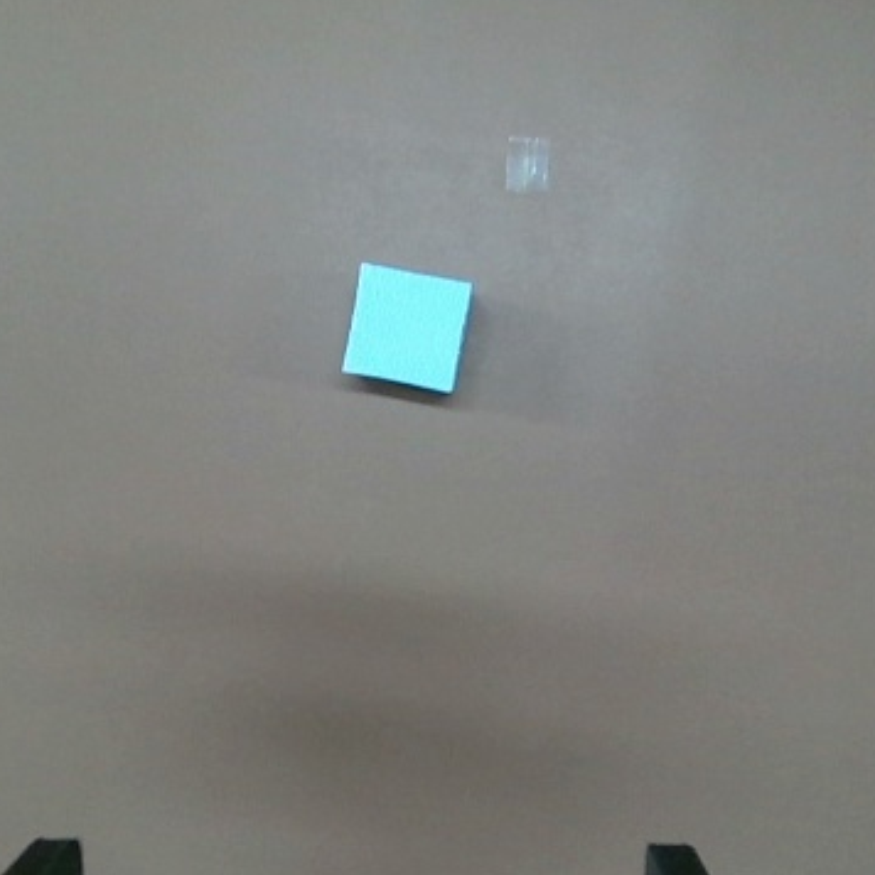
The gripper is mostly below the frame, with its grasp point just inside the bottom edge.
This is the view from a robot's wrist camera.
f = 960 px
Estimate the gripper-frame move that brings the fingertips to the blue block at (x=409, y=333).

Left: 0.1 cm, up: 12.4 cm, forward: 38.2 cm.

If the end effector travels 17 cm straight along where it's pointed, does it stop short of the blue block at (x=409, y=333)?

Yes.

